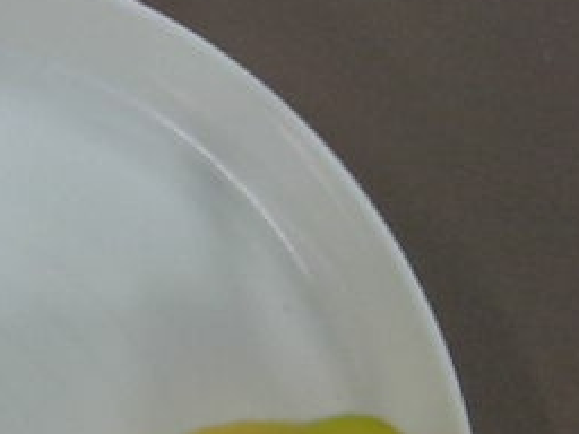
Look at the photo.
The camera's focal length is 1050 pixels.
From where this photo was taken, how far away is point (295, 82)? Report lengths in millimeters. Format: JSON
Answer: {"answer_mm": 189}
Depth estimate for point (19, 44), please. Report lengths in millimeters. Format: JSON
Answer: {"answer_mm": 171}
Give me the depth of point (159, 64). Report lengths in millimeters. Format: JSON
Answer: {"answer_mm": 171}
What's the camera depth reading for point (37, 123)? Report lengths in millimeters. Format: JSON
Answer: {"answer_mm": 175}
